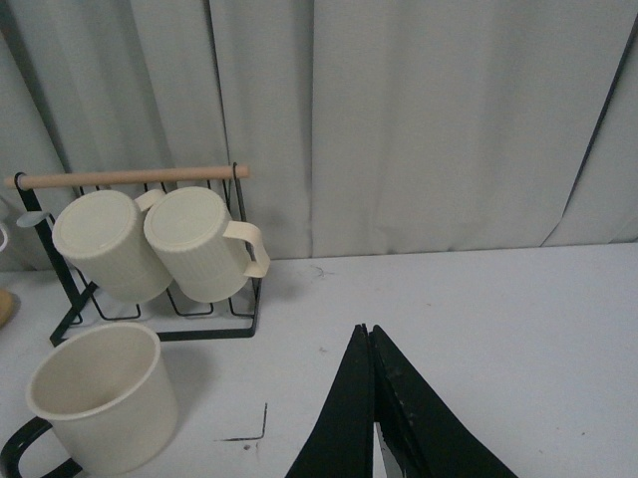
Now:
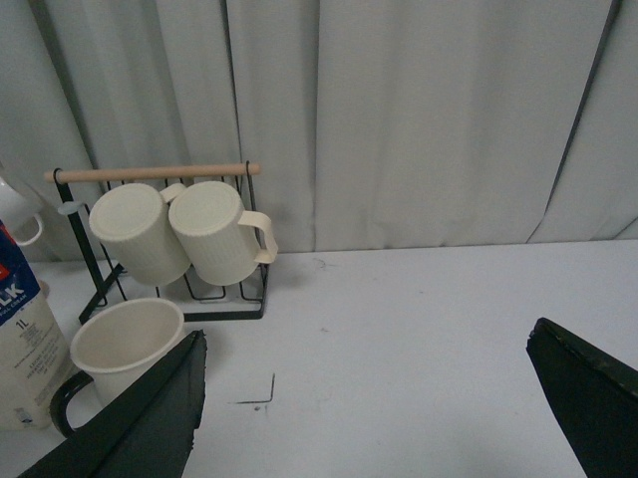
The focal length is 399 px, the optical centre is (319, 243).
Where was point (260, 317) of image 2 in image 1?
[252, 335]
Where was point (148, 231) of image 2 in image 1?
[119, 246]
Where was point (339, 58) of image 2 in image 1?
[337, 45]
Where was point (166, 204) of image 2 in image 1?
[142, 214]
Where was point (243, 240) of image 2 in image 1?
[230, 253]
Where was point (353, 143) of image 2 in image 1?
[353, 141]
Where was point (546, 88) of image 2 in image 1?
[570, 77]
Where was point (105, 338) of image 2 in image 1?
[71, 370]
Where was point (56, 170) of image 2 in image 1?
[18, 175]
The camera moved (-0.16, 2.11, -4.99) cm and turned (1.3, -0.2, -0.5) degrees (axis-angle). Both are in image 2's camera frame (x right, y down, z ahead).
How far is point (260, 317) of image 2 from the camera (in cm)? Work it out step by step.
Match in image 1: (252, 335)
Lens distortion: small
With the camera's turn undone = (252, 335) rotated by (-1.3, 0.2, 0.5) degrees = (252, 344)
Shift in y = 344 - 317 = 27 px
Pixels from centre = 344 - 243 = 101 px
Depth = (focal length * move down - pixels from centre * move ahead) / shift = (399 * 2.11 - 101 * (-4.99)) / 27 = (841.89 - (-503.99)) / 27 = 1345.88 / 27 = 49.8 cm
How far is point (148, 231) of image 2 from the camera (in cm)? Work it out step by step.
Match in image 1: (119, 246)
Lens distortion: small
With the camera's turn undone = (119, 246) rotated by (-1.3, 0.2, 0.5) degrees = (121, 253)
Shift in x = 121 - 148 = -27 px
Pixels from centre = 121 - 319 = -198 px
Depth = (focal length * move right - pixels from centre * move ahead) / shift = (399 * (-0.16) - (-198) * (-4.99)) / (-27) = (-63.84 - 988.02) / (-27) = -1051.86 / (-27) = 39.0 cm
